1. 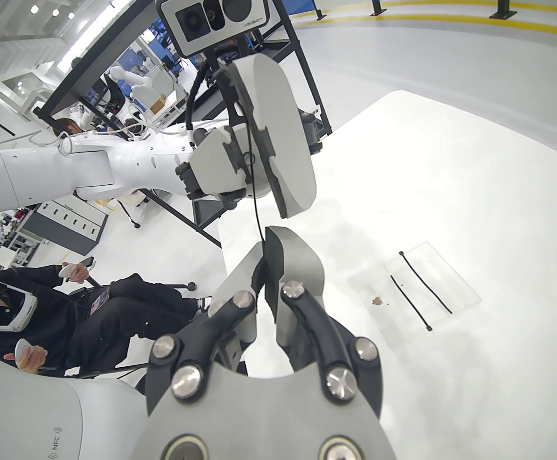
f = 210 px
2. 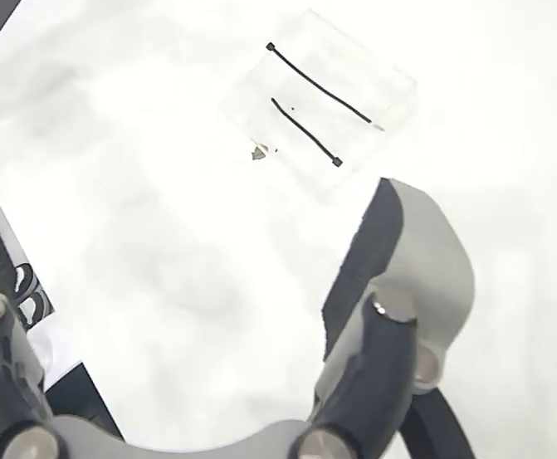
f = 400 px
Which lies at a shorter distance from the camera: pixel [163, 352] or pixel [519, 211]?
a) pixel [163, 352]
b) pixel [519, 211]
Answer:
b) pixel [519, 211]
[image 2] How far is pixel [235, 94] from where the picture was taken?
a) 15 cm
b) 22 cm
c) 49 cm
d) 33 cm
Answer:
d) 33 cm
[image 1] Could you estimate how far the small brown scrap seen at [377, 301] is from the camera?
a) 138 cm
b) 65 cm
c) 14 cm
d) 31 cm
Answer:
d) 31 cm
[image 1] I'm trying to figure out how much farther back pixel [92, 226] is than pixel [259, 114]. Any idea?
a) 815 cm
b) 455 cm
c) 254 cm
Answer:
c) 254 cm
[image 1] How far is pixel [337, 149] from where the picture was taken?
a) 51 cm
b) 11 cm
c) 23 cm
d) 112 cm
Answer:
a) 51 cm
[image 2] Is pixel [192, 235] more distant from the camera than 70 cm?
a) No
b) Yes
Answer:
a) No
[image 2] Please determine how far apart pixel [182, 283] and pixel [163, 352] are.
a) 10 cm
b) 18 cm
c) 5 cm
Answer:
c) 5 cm
